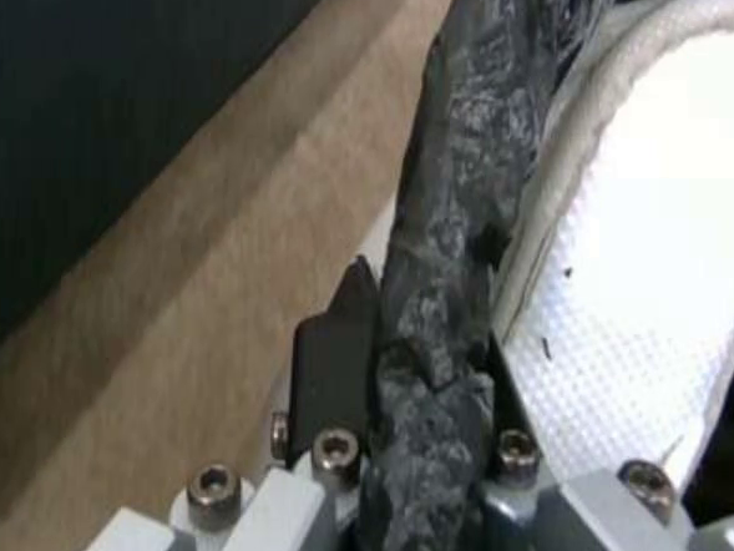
what is distance between pixel column 10, row 317 and the black bag at column 444, row 269
Report lengths in m. Roughly is fine. -> approx 0.22 m
What's the range from the camera to the black bag at column 444, row 269 (m)? Roughly is fine. -> 0.10 m, roughly.
What's the distance to pixel column 211, row 91 from the camera position (m)? Roughly is fine. -> That's 0.32 m.
What's the range from the camera to pixel column 363, row 200 (m)? Roughly is fine. -> Roughly 0.59 m from the viewpoint.
